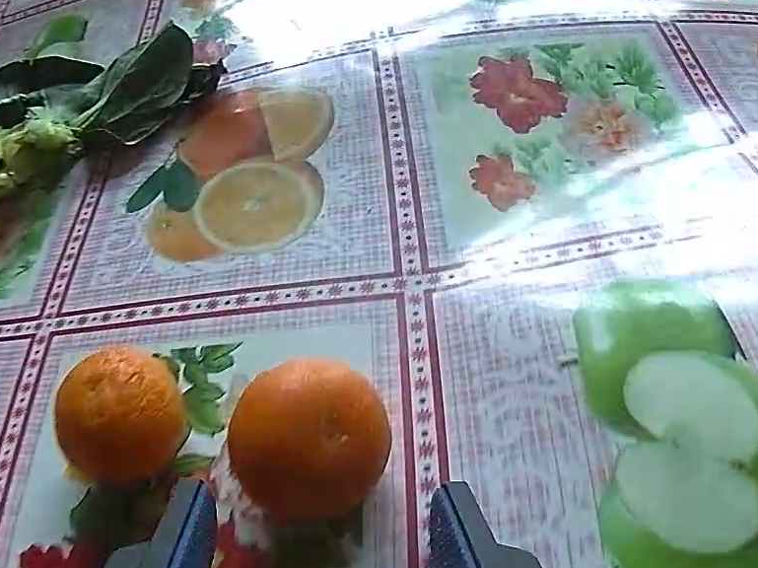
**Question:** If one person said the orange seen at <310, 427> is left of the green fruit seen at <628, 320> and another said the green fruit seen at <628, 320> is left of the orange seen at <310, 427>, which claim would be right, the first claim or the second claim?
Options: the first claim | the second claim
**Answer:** the first claim

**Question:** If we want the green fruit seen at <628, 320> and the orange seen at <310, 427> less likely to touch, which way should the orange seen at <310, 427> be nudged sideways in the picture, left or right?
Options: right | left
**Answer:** left

